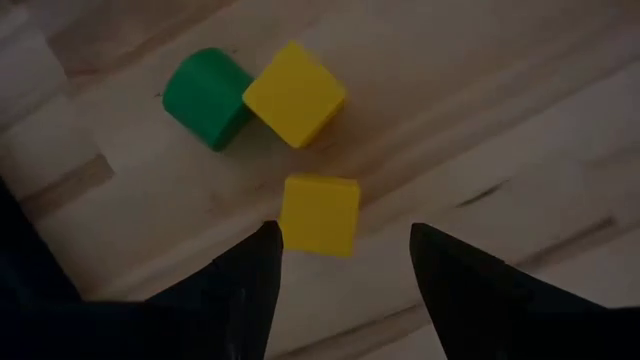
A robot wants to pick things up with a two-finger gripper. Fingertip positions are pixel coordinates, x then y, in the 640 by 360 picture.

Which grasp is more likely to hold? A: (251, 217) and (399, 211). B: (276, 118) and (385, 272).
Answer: A

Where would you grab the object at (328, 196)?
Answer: [[268, 199], [381, 208]]

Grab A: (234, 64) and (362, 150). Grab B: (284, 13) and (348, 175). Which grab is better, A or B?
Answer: A

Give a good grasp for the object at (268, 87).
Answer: [[230, 87], [374, 118]]

